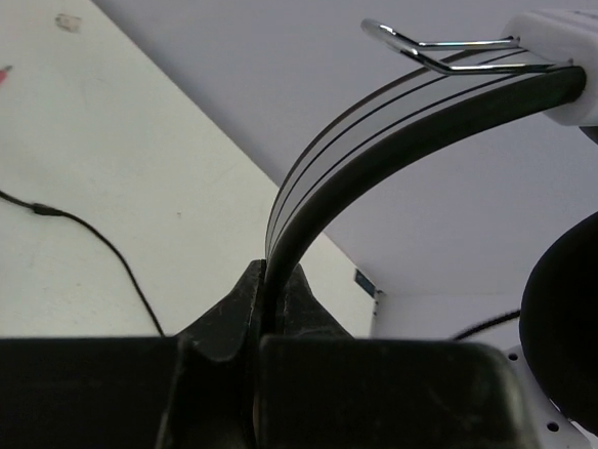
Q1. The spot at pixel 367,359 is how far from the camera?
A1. 0.03 m

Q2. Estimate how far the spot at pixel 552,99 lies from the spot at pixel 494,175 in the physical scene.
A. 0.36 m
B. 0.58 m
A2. B.

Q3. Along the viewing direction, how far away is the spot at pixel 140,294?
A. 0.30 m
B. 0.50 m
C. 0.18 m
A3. B.

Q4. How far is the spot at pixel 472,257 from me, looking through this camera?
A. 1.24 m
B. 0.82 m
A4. B.

